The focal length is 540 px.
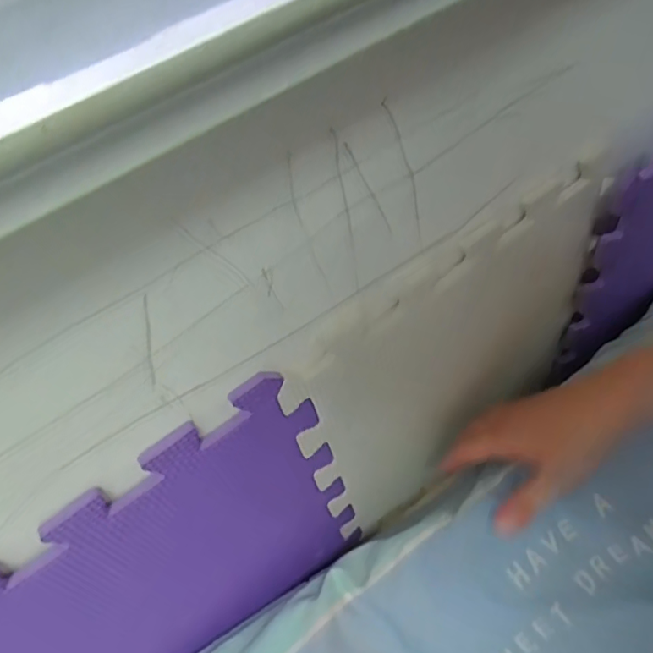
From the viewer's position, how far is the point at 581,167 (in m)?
0.399

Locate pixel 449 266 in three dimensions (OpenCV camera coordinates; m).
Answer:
(0.084, -0.041, 0.368)

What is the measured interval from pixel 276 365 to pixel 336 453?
12.2 centimetres

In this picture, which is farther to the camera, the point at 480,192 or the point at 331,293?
the point at 480,192

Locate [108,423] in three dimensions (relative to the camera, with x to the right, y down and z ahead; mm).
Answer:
(-112, 50, 278)

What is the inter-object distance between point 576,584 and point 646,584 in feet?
0.175

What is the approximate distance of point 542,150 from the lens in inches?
16.19

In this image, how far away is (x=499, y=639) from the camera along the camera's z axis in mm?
402

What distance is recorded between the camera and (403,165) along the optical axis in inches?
11.47

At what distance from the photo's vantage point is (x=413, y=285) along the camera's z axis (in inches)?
14.03

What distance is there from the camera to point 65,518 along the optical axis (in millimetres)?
283

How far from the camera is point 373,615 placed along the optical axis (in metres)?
0.423

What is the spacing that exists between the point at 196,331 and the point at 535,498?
26.6 centimetres

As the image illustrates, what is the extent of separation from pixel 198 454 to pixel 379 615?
0.217 meters

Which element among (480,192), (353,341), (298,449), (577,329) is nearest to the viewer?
(353,341)

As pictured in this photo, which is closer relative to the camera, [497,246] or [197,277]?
[197,277]

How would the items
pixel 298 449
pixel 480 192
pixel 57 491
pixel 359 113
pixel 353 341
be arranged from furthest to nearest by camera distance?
pixel 480 192 > pixel 298 449 > pixel 353 341 > pixel 57 491 > pixel 359 113

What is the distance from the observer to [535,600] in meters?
0.404

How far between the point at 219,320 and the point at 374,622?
0.944 ft

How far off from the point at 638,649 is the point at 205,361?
381 millimetres

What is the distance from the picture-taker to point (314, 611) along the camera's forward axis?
0.426 meters

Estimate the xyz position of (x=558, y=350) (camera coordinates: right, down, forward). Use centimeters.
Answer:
(24.5, 2.5, 57.2)

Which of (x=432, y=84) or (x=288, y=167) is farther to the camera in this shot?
(x=432, y=84)
